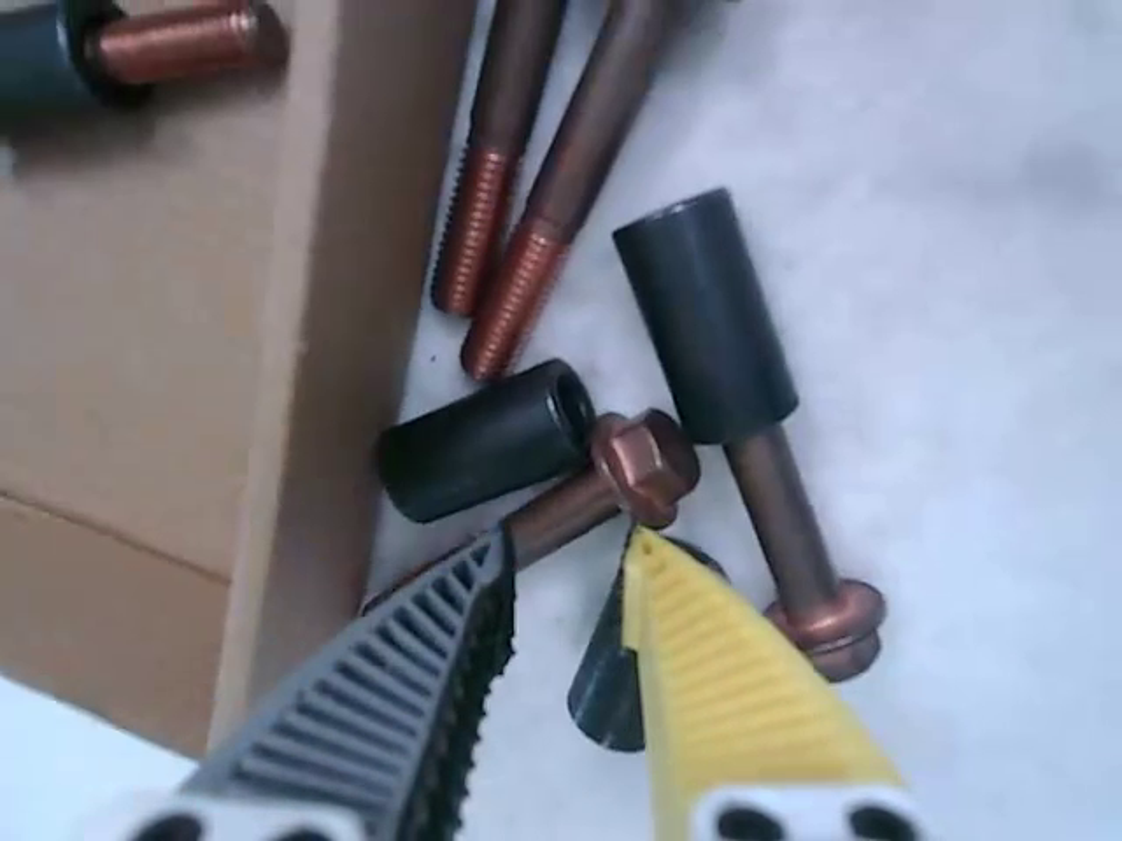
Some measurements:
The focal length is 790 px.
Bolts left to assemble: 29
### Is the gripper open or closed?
Partly open

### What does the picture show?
A gripper with one grey and one yellow finger is above copper-coloured bolts and black sleeves on a white surface, next to a cardboard box.

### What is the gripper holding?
Nothing

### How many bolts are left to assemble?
29 bolts

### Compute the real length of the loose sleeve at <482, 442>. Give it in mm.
about 41 mm

